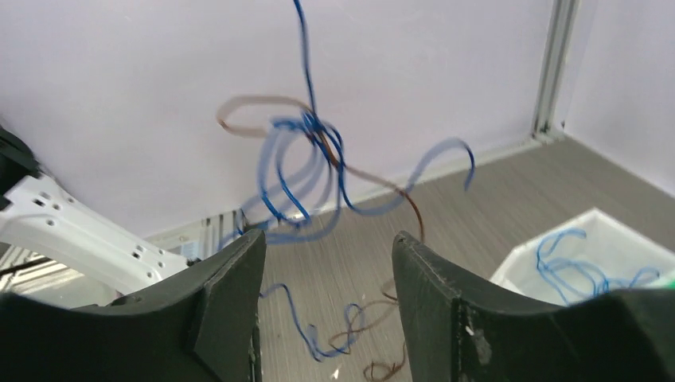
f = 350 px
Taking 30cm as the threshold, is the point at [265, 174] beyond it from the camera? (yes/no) Yes
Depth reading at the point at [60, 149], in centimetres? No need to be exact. 60cm
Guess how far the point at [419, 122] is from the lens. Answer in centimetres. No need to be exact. 74cm
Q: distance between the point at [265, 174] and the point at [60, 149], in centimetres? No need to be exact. 36cm
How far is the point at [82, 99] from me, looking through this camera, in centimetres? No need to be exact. 56cm
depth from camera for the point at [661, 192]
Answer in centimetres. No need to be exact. 57cm
